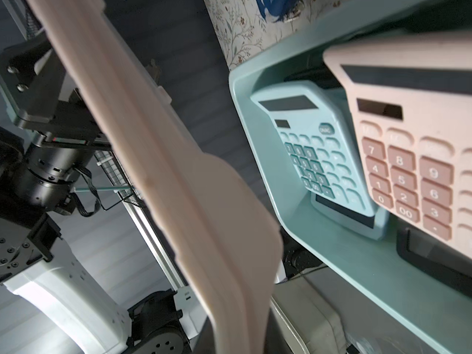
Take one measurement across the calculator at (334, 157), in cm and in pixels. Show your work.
Actual span ≈ 14.5 cm
Edge pixels: (289, 82), (369, 216)
Apparent span = √((369 − 289)² + (216 − 82)²) = 156 px
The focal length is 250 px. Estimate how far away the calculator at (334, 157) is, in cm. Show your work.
Distance from the camera = focal length × actual span / apparent span = 250 × 14.5 / 156 = 23.2 cm
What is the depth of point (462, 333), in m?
0.170
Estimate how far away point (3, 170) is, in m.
0.268
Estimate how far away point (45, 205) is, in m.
0.289
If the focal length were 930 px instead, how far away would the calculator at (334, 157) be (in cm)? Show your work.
Distance from the camera = focal length × actual span / apparent span = 930 × 14.5 / 156 = 86.4 cm
